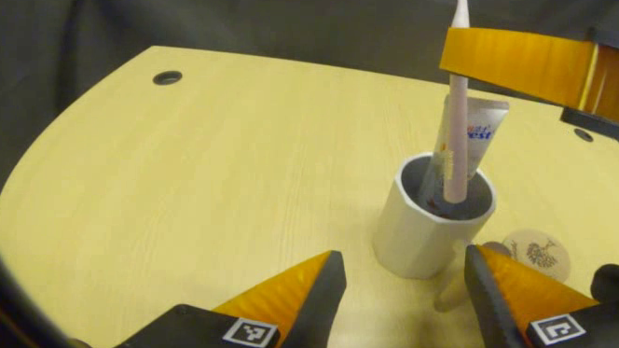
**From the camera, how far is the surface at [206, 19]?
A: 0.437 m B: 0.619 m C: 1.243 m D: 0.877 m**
B

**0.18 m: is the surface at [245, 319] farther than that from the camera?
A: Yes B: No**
B

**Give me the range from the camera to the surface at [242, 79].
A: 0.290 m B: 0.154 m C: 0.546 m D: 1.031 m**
C

